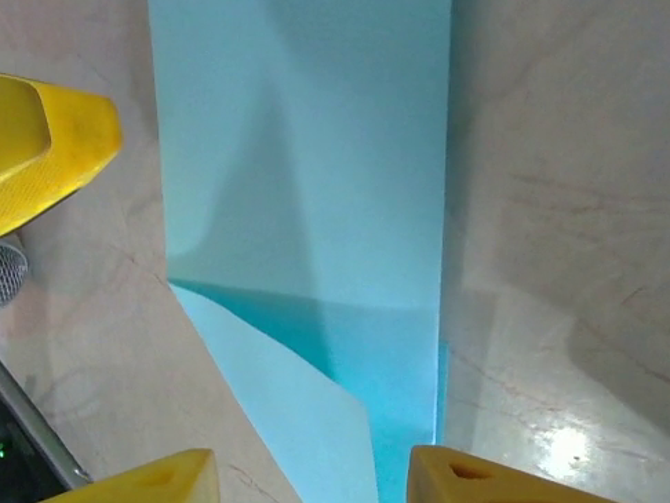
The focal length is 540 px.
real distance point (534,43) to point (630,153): 2.8 centimeters
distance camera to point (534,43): 10.6 centimeters
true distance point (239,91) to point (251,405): 9.2 centimeters
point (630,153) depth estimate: 9.7 centimeters
